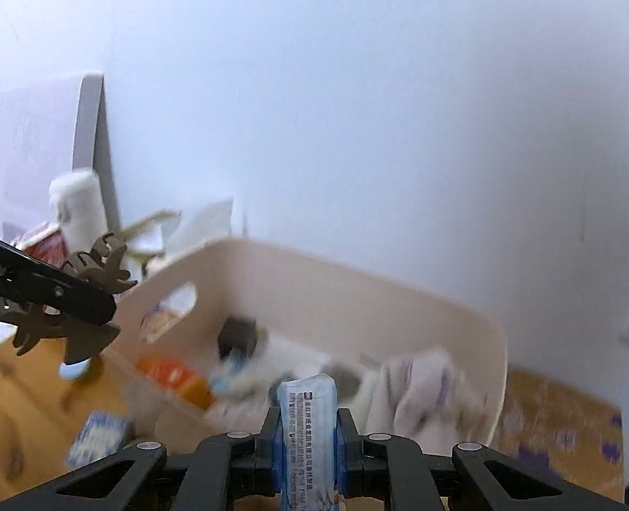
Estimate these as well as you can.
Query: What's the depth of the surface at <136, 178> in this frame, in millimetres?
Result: Approximately 621 millimetres
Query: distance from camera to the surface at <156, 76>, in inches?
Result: Approximately 20.4 inches
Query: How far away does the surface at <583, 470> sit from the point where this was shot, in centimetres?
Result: Approximately 30.1 centimetres
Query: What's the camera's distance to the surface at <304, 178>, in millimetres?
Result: Approximately 481 millimetres
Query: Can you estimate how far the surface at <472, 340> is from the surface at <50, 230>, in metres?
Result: Approximately 0.458 metres
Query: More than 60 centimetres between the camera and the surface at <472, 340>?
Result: No
